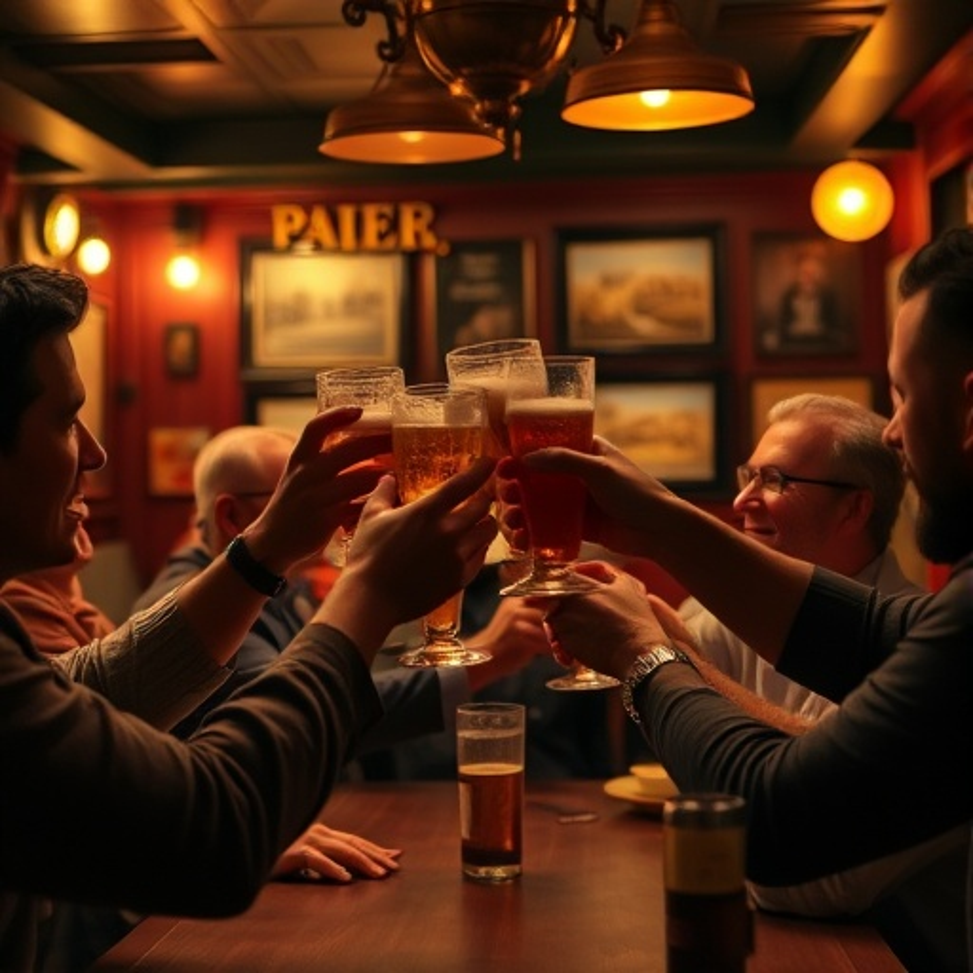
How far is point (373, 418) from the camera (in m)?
1.855
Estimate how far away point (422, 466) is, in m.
1.683
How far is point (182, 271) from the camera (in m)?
7.426
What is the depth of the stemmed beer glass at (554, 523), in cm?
177.5
